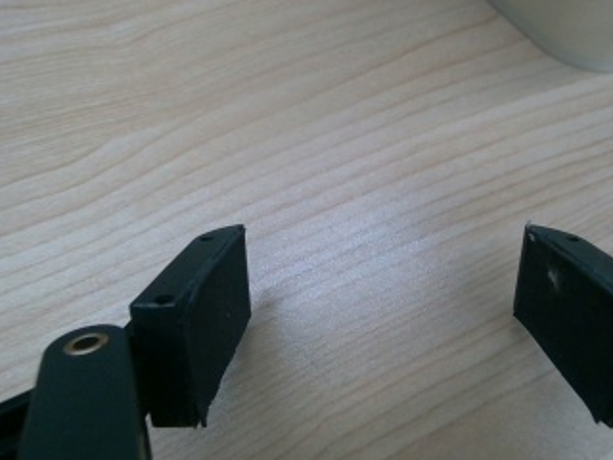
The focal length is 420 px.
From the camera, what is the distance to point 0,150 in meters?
0.146

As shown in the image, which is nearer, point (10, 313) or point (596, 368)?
point (596, 368)

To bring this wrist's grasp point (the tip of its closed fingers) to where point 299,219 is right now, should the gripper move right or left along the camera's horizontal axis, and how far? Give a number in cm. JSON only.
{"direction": "left", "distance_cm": 2.1}

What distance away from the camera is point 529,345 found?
0.101m

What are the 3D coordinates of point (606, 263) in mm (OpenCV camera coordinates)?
(53, 6, 69)

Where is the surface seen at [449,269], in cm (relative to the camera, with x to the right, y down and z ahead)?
(4.0, 1.1, 11.2)

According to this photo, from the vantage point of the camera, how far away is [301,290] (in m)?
0.113

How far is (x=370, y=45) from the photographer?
15.8cm

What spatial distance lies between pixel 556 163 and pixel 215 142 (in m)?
0.111

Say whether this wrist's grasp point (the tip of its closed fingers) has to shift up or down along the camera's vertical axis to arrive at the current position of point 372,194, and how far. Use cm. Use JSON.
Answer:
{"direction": "up", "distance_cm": 1.8}

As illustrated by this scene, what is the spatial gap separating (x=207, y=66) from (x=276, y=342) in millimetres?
108

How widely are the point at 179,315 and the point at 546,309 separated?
6.8 cm

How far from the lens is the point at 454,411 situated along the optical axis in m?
0.095

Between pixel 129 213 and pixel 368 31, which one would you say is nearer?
pixel 129 213

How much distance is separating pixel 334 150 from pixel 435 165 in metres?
0.033

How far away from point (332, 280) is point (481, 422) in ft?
0.164

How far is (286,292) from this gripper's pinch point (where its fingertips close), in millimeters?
26

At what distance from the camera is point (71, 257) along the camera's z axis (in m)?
0.124

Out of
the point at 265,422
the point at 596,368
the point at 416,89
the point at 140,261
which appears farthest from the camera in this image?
the point at 416,89

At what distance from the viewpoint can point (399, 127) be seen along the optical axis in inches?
5.42

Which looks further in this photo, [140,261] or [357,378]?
[140,261]

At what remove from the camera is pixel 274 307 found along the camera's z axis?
0.366 feet

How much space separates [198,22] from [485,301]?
0.152m

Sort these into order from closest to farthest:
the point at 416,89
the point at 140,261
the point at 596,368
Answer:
the point at 596,368 < the point at 140,261 < the point at 416,89

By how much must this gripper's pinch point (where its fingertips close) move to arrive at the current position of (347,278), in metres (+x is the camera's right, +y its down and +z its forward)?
(-0.008, 0.006, 0.001)

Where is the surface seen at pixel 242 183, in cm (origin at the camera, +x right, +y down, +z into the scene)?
(-2.0, -1.5, 13.2)

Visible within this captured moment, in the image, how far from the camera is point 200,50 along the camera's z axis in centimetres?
16.3
